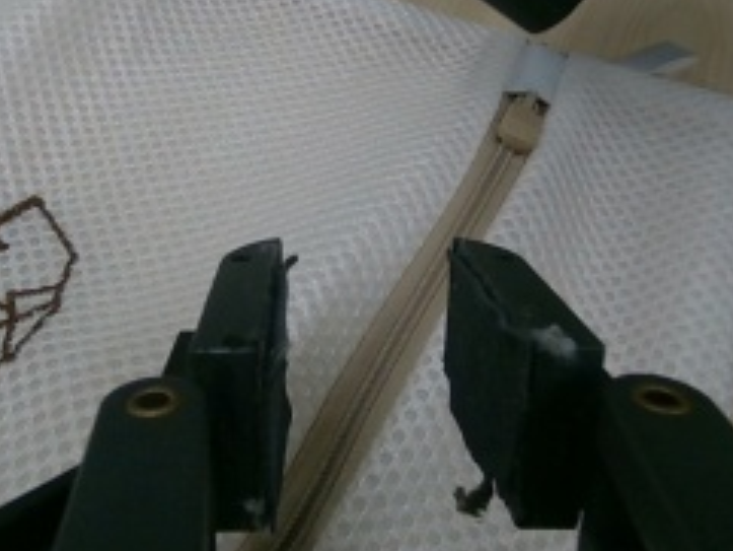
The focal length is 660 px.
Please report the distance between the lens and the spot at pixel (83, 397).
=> 12.3 centimeters.
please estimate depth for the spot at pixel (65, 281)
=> 14.3 centimeters.
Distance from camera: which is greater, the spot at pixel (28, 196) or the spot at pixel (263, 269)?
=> The spot at pixel (28, 196).
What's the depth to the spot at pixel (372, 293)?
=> 15.3 centimeters.
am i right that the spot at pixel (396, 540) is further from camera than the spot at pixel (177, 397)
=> Yes.
